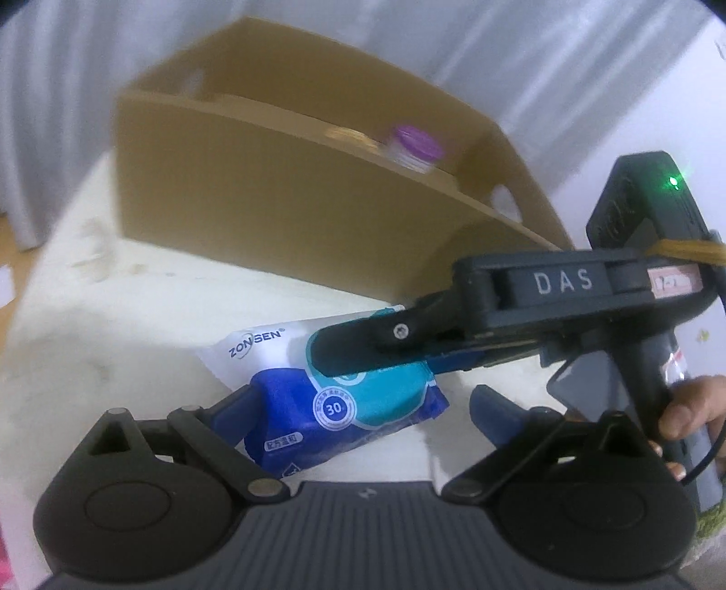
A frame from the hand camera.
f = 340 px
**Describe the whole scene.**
A black gripper reaches over a white tabletop toward a blue, white and teal plastic packet, while another black device marked DAS comes in from the right with a hand beside it. Behind the packet is a brown cardboard box with a purple-topped item inside. A pale curtain hangs in the background.

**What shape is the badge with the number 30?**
The badge is round.

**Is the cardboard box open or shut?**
The cardboard box is open at the top.

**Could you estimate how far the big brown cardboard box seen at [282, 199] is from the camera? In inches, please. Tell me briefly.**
7.7 in from the camera.

